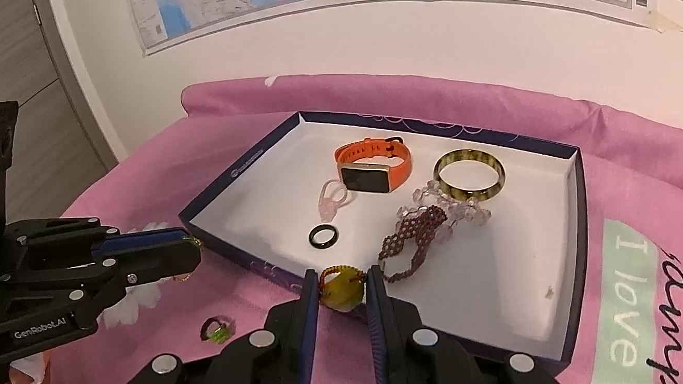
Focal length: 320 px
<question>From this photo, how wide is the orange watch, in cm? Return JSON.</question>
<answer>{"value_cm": 6.1}</answer>
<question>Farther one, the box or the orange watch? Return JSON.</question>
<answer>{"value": "orange watch"}</answer>
